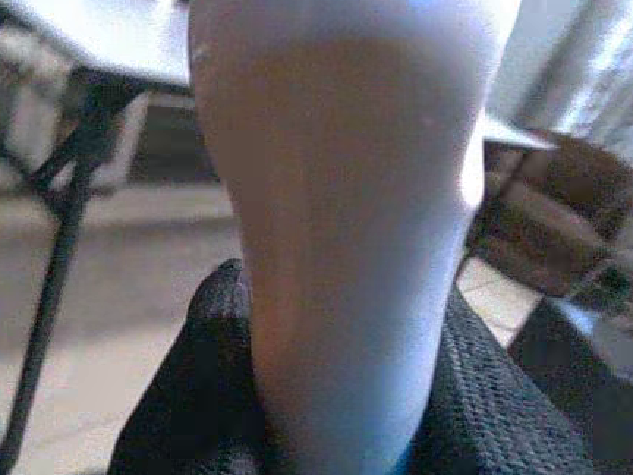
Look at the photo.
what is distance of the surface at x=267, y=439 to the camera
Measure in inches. About 2.5 inches
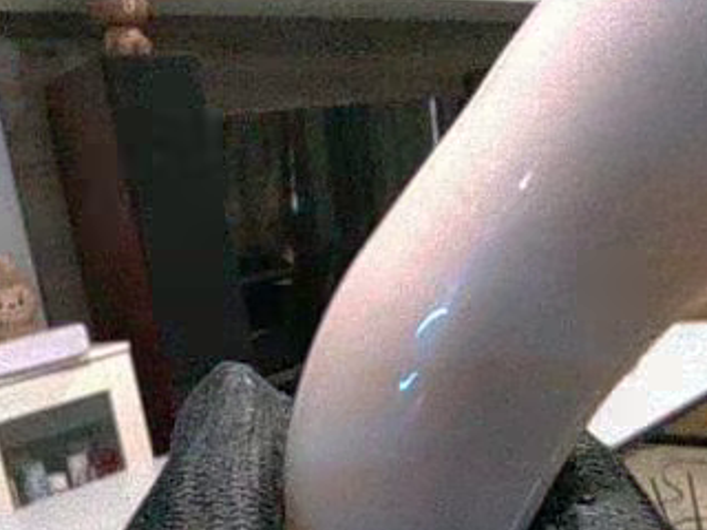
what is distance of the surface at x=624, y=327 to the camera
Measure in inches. About 2.7 inches
